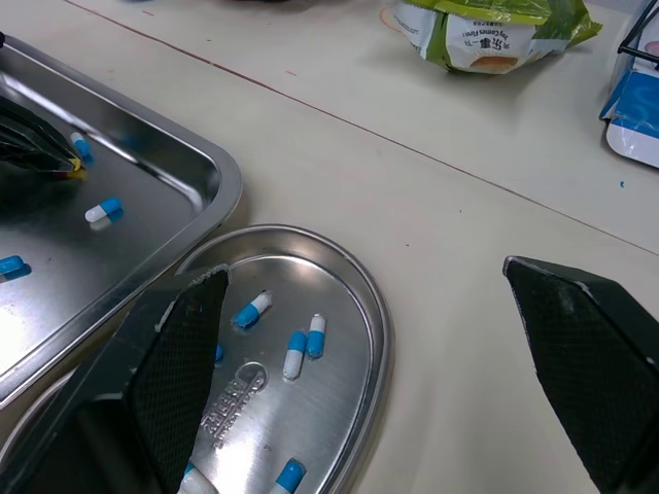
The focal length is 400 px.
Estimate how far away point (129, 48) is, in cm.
35.5
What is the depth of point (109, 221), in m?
0.233
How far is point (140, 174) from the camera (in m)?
0.259
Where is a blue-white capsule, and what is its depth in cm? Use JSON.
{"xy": [299, 339], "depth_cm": 18.9}
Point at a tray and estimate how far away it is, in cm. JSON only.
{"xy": [177, 184], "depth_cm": 25.4}
